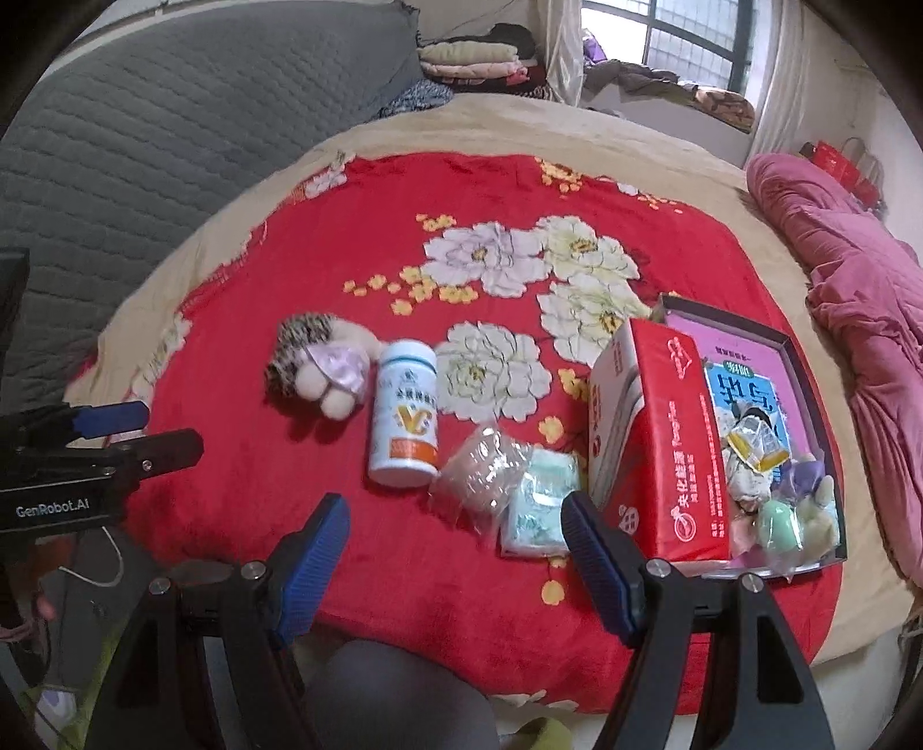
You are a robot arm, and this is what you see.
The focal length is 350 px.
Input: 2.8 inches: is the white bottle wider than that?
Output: Nope.
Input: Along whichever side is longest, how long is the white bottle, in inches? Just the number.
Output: 4.6
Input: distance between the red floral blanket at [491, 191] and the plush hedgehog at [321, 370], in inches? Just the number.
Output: 17.7
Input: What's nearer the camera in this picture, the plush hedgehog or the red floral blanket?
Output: plush hedgehog
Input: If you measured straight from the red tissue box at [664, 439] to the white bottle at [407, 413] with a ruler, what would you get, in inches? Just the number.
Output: 6.7
